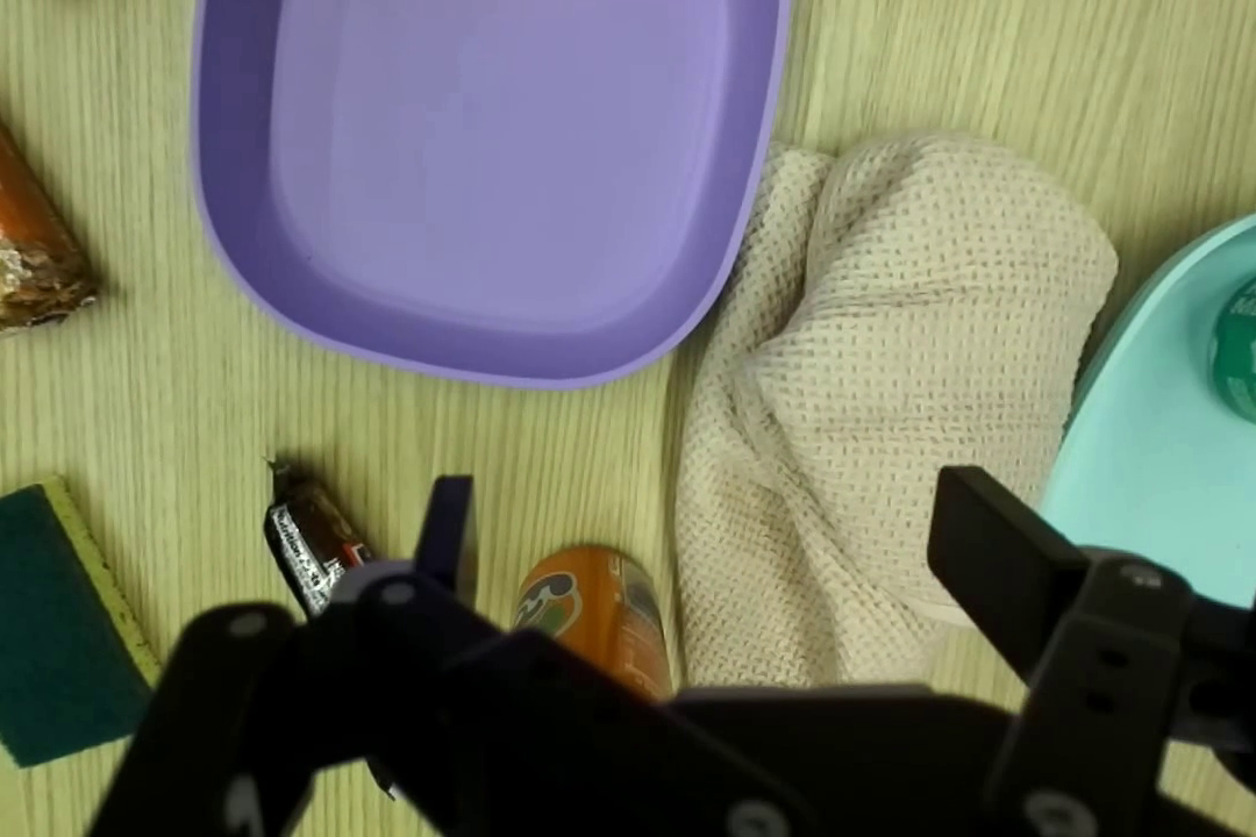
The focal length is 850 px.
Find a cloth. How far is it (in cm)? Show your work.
Location: (899, 384)
Endpoints: (700, 364), (1044, 483)
Apparent size = sqrt((1044 - 700)^2 + (483 - 364)^2) = 364 px
True size ≈ 11.5 cm
Distance = focal length * true size / apparent size = 850 * 11.5 / 364 = 26.9 cm
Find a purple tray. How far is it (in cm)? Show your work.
Location: (502, 173)
Endpoints: (197, 194), (754, 194)
Apparent size = 754 - 197 = 557 px
True size ≈ 18.2 cm
Distance = focal length * true size / apparent size = 850 * 18.2 / 557 = 27.8 cm
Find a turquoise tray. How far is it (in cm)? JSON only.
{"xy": [1154, 493], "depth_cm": 31.3}
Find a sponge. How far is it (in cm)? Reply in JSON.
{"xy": [27, 628], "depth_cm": 33.7}
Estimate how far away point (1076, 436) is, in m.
0.308
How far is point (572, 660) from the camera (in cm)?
9.1
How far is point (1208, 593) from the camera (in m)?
0.322
